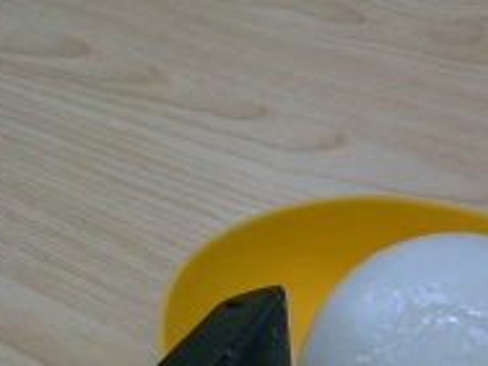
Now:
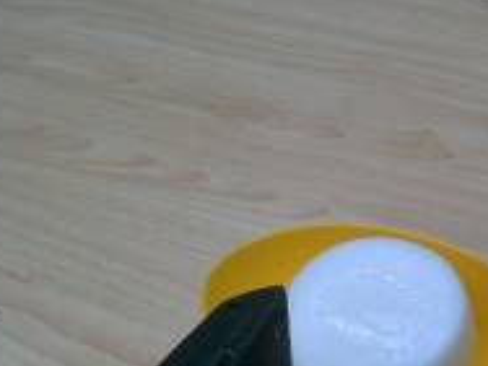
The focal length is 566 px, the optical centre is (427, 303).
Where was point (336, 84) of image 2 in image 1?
out of view
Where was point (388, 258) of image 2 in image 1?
[482, 280]
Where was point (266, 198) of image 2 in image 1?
[254, 116]
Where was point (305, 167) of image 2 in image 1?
[310, 68]
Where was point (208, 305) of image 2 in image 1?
[171, 342]
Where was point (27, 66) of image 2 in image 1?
out of view
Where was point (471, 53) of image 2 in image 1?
out of view
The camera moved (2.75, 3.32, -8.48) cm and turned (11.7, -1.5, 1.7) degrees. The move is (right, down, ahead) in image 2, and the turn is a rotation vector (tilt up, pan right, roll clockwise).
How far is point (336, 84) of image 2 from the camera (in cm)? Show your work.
Same point in image 1: out of view, so can't triangulate
Estimated depth: about 36.3 cm
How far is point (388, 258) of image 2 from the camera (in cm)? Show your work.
Same point in image 1: (482, 280)
Lens distortion: small
Without the rotation = (482, 280) rotated by (-11.7, 1.5, -1.7) degrees = (499, 395)
Parallax in y = 395 - 258 = 137 px
Pixels from centre = 395 - 303 = 92 px
Depth = (focal length * move down - pixels from centre * move ahead) / parallax = (566 * 3.32 - 92 * (-8.48)) / 137 = (1879.12 - (-780.16)) / 137 = 2659.28 / 137 = 19.4 cm
